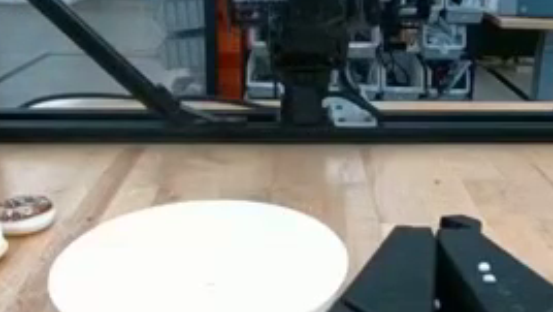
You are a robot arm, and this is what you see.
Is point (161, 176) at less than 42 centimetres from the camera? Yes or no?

No.

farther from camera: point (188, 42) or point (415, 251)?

Point (188, 42).

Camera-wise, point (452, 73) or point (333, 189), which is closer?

Point (333, 189).

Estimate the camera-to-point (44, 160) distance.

71.9 centimetres.

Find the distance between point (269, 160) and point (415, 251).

62.8 centimetres.

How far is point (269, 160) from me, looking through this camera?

71.6 centimetres.

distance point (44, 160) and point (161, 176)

13.2 centimetres.

